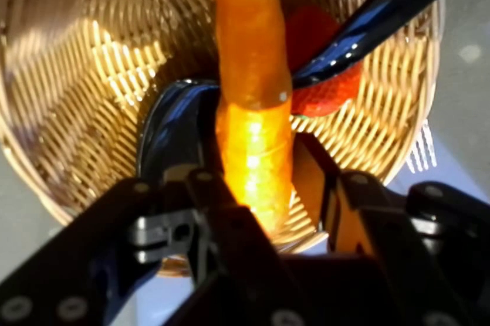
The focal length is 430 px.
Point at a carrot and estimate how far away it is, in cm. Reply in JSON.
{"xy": [247, 33], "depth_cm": 14.6}
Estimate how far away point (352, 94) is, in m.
0.18
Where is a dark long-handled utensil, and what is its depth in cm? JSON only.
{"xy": [392, 10], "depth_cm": 13.5}
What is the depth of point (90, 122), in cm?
18.9
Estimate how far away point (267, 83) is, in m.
0.15
